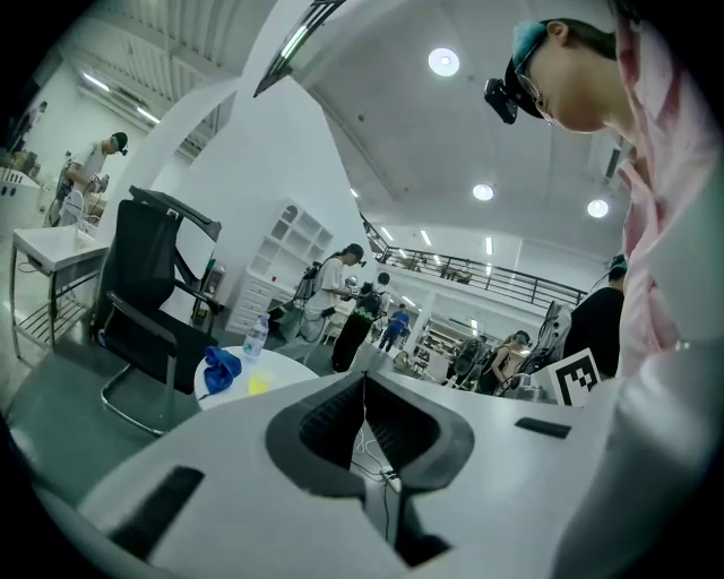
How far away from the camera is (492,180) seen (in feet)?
12.429

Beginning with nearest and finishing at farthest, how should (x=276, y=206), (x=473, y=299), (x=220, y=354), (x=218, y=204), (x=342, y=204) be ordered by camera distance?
(x=220, y=354)
(x=218, y=204)
(x=276, y=206)
(x=342, y=204)
(x=473, y=299)

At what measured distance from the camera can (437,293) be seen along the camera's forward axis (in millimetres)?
4758

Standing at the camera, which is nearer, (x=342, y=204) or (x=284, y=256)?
(x=284, y=256)

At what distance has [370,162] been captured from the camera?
17.963ft

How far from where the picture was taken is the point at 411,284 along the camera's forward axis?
538.2cm

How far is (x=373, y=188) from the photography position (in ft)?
22.219

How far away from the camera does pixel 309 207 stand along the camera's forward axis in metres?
2.486

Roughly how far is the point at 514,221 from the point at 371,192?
18.994 ft

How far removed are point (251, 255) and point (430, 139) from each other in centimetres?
542.7

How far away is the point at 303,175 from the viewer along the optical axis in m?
2.254

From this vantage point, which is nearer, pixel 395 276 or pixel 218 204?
pixel 218 204

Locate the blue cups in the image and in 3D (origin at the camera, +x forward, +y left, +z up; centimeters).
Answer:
(220,368), at (37.5, 40.0, -22.7)

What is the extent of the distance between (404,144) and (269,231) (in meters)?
5.062

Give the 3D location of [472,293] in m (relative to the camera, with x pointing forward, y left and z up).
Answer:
(4.020, -2.931, -0.136)

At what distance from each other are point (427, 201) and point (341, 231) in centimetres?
483.2

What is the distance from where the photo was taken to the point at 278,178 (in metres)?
2.030

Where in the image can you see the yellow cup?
(259, 383)

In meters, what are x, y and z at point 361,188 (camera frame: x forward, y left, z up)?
(7.059, -0.021, 4.542)
